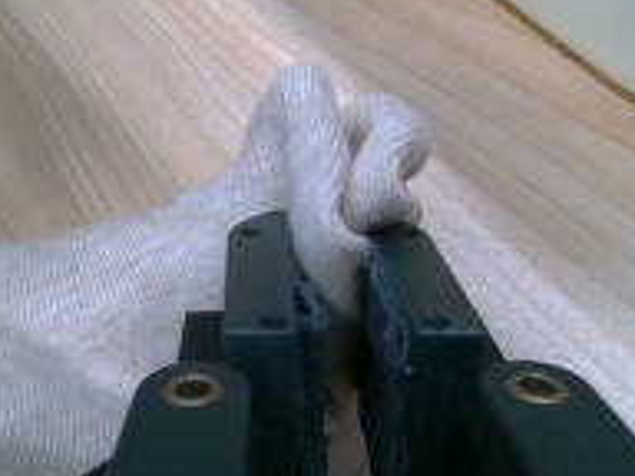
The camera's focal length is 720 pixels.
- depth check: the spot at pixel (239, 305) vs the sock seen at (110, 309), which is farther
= sock seen at (110, 309)
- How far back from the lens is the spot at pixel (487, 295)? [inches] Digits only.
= 5.2
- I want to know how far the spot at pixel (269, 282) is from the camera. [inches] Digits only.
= 3.0
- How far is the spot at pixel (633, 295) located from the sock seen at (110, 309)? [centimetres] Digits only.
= 8.9
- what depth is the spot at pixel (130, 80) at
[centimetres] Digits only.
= 16.7
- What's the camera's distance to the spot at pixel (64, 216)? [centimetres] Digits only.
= 14.9
